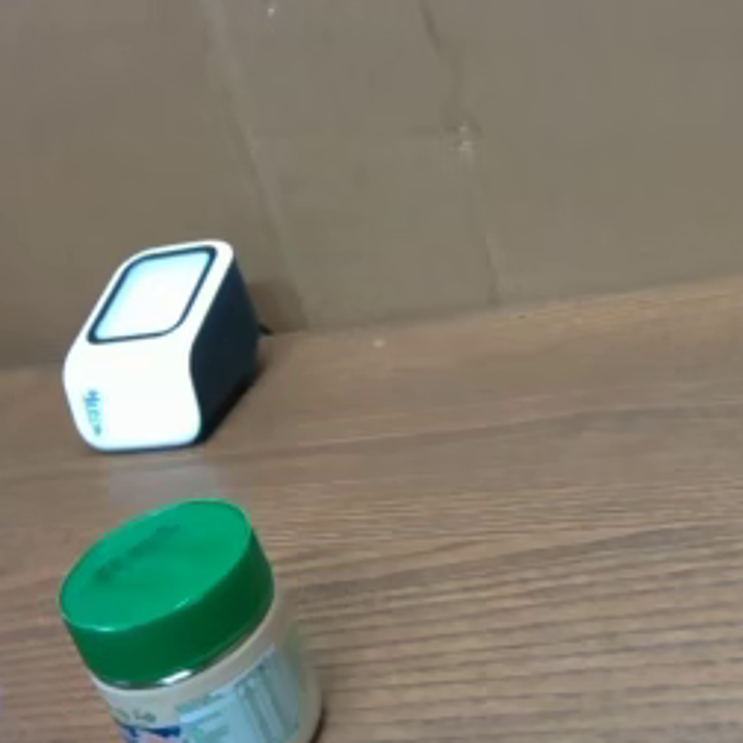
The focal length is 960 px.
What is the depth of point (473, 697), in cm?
34.4
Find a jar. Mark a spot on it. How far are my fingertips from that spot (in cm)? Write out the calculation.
Where the fingertips would meet: pixel (475, 698), depth ≈ 9.5 cm
Jar: pixel (175, 611), depth ≈ 29.1 cm
Ahead = object depth − fingertip depth = 29.1 − 9.5 = 19.6 cm
Right of the fingertips ≈ -9.2 cm
Down from the fingertips ≈ 4.6 cm
Total distance = √(ahead² + right² + down²) = √(19.6² + (-9.2)² + 4.6²) = 22.1 cm
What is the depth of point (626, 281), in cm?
63.6
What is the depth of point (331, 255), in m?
0.674
